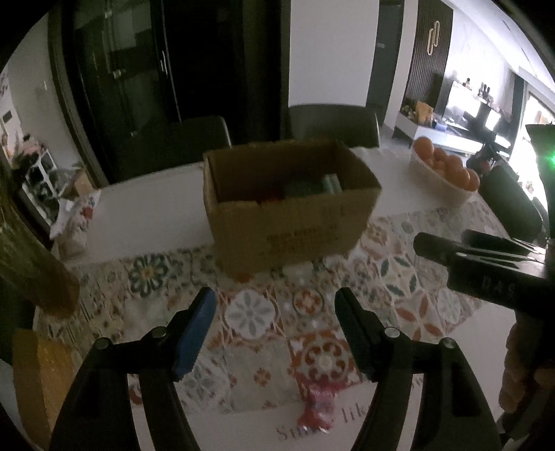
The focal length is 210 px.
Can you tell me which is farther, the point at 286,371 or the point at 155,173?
the point at 155,173

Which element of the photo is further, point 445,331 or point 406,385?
point 445,331

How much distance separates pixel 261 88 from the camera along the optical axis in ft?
4.04

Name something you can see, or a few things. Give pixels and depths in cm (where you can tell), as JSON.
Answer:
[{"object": "yellow block", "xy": [38, 375]}, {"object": "open cardboard box", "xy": [291, 205], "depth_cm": 24.5}]

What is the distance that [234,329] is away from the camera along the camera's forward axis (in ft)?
0.97

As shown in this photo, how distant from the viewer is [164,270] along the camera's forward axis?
354mm

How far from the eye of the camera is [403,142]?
2190 millimetres

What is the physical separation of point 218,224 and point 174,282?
174 millimetres

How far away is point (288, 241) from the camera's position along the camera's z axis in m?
0.30

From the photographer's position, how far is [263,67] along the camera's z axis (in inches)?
43.65

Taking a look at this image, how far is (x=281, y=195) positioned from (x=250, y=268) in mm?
162

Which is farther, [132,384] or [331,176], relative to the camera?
[331,176]

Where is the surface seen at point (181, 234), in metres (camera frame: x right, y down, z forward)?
(-0.190, -0.003, 0.405)

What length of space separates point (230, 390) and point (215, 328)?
100 millimetres

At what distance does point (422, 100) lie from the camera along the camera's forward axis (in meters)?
1.89

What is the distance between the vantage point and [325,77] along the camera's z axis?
1.08 m

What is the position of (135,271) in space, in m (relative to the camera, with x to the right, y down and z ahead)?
(-0.273, 0.069, 0.349)

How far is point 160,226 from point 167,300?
0.18 metres
